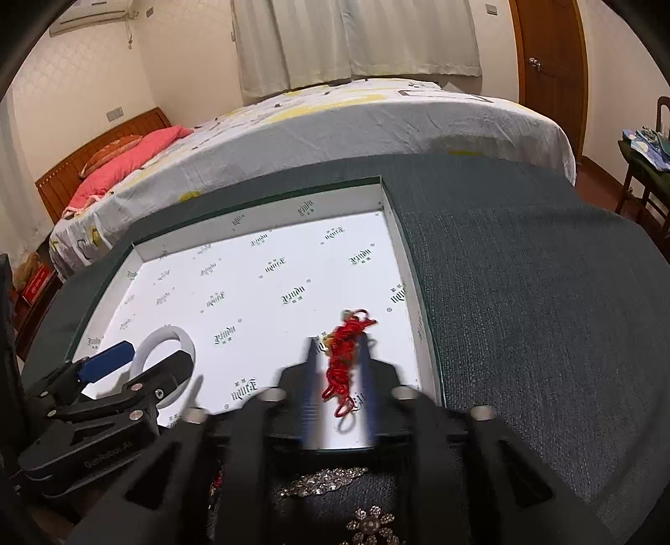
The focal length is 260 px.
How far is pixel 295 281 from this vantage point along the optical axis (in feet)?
0.640

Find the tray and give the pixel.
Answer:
(385, 204)

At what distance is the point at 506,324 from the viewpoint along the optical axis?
0.135 m

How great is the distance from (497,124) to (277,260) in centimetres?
44.4

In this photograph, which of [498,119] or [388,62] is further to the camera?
[388,62]

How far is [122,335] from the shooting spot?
0.192 meters

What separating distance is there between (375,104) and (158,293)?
42.7 centimetres

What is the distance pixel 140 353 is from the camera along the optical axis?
0.162 metres

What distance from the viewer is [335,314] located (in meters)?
0.167

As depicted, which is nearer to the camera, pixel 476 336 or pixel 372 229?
pixel 476 336

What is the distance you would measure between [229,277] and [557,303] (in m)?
0.266

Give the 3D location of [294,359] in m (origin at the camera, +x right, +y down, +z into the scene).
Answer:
(-0.027, 0.047, 0.149)

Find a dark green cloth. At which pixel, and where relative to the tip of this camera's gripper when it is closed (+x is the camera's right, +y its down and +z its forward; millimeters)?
(524, 273), offset (138, -43, 28)

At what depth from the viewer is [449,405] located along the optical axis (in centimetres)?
11.2

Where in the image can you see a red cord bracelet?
[346,356]

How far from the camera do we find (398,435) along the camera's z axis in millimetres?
61

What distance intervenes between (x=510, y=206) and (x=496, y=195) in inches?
1.23

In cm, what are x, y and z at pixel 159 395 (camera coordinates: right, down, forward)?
(-9.2, 5.9, 9.8)

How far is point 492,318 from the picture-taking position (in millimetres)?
140

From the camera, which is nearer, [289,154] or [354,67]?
[289,154]
